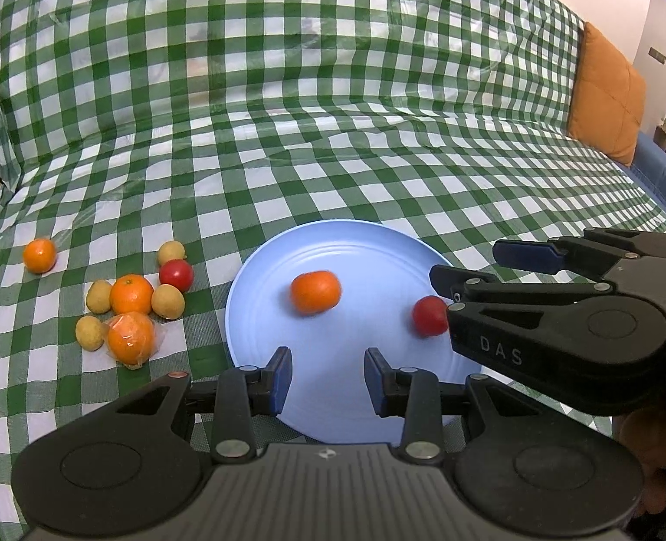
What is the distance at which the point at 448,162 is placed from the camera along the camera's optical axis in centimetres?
43.8

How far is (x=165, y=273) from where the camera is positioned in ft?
0.777

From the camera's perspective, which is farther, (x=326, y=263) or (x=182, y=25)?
(x=182, y=25)

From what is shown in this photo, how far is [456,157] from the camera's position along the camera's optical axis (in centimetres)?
45.7

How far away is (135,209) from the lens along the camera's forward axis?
29.4 cm

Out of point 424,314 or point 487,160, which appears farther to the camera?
point 487,160

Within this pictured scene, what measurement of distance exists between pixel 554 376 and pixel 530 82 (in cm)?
86.1

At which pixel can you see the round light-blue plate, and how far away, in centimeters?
[356, 239], 29.2 centimeters

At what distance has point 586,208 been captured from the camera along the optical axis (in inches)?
18.59

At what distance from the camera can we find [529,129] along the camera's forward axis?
617mm

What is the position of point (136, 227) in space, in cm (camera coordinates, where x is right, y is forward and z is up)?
(-19.9, 28.1, 4.5)

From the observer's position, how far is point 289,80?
46.0 cm

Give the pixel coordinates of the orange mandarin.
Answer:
(316,292)

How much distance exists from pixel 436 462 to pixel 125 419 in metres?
0.072

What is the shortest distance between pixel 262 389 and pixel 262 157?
13.37 inches

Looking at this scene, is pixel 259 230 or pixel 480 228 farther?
pixel 480 228

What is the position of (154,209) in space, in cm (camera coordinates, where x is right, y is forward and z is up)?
(-18.8, 29.8, 6.5)

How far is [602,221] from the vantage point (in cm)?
45.6

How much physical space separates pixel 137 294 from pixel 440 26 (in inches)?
25.94
